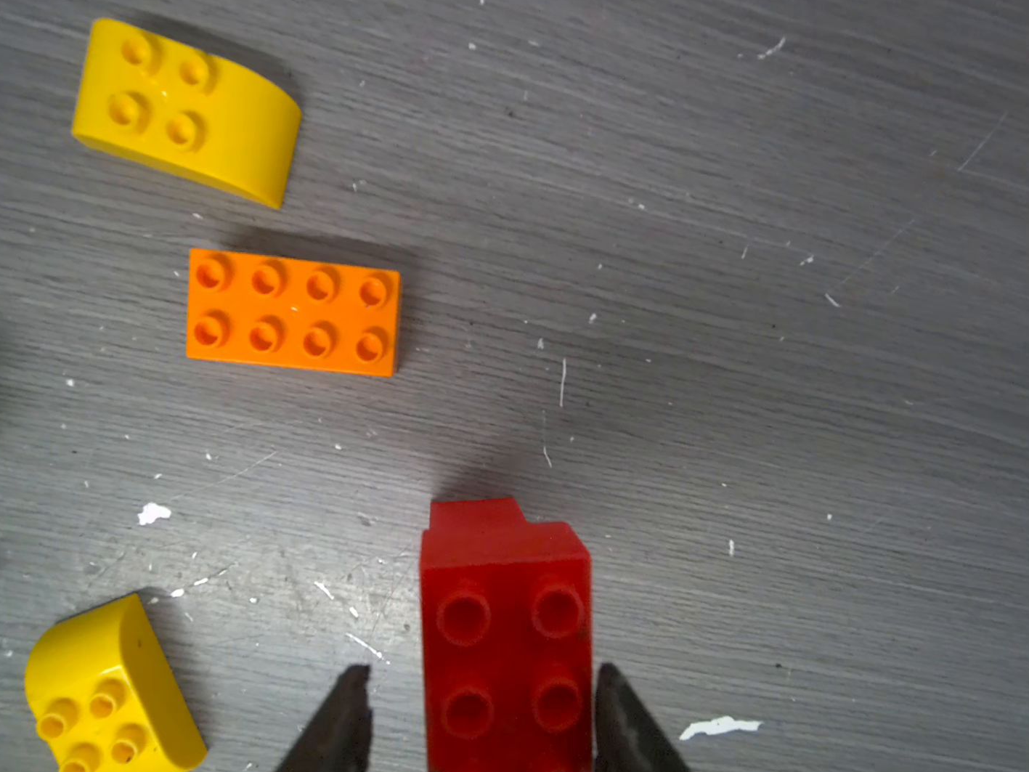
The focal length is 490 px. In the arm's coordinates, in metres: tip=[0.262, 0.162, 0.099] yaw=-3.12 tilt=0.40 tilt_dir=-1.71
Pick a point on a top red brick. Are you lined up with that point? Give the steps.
Top red brick: pixel (509, 650)
Going straight down, the gripper lands at: (492, 688)
Offset right in the picture ~ 0.002 m
Offset up in the picture ~ 0.010 m
Picture right, in the arm's axes = (cos(yaw), sin(yaw)) = (cos(-3.12), sin(-3.12)) = (-1.000, -0.022)
Picture up, in the arm's axes = (-sin(yaw), cos(yaw)) = (0.022, -1.000)
Move = offset right * picture right + offset up * picture up = 0.002 * (-1.000, -0.022) + 0.010 * (0.022, -1.000) = (-0.002, -0.010) m
Target = tip + move = (0.262, 0.162) + (-0.002, -0.010) = (0.260, 0.152) m
Length of the move = sqrt((-0.002)**2 + (-0.010)**2) = 0.010 m
Lined up (within 0.02 m)? 0.010 < 0.02, so yes
